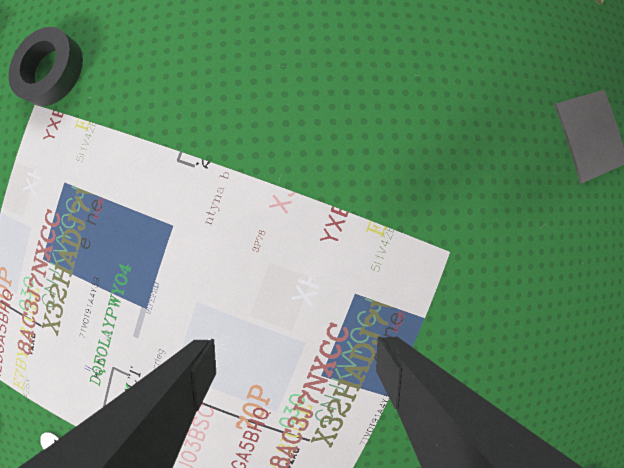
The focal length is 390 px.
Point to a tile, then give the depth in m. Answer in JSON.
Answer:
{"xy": [591, 135], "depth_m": 0.231}

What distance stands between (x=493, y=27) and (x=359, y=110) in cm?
12.2

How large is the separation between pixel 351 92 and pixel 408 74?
39 millimetres

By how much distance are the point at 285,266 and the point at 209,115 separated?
0.101 metres

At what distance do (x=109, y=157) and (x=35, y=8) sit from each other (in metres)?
0.153

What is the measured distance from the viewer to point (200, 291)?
225 mm

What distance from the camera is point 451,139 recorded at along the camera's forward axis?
9.03 inches

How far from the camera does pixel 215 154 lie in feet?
0.734

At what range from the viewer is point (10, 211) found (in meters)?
0.218

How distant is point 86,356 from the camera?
223 millimetres

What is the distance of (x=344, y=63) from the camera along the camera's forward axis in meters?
0.225

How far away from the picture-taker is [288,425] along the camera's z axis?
0.754 ft

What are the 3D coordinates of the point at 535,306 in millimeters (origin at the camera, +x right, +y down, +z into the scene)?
(153, 49, 235)

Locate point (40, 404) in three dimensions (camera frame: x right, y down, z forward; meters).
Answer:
(-0.199, 0.128, 0.222)

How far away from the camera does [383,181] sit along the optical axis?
22.8cm
